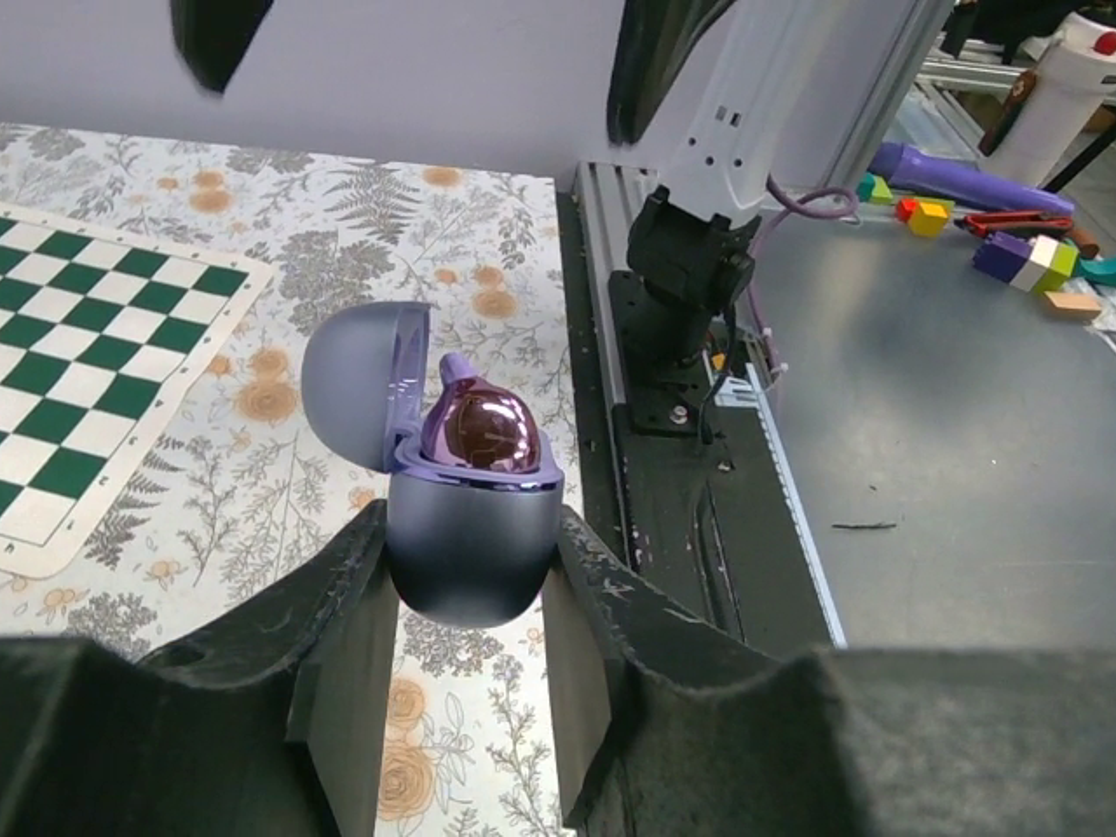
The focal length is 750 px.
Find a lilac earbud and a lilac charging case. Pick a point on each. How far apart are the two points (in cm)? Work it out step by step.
Lilac earbud: at (478, 435), depth ≈ 11.3 cm
Lilac charging case: at (473, 513), depth ≈ 10.8 cm
Offset in the image plane ≈ 1.1 cm
Depth offset = 11.3 − 10.8 = 0.5 cm
Distance = √(offset in the image plane² + depth offset²) = √(1.1² + 0.5²) = 1.2 cm
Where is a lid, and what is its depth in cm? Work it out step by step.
Pixel: (365, 356)
Edge pixels: (354, 463), (370, 304)
Span in the image = √((370 − 354)² + (463 − 304)²) = 160 px
Real span ≈ 2.4 cm
Depth = focal length × real span / span in the image = 750 × 2.4 / 160 = 11.2 cm
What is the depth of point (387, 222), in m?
0.74
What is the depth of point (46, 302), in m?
0.61
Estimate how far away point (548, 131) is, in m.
0.83
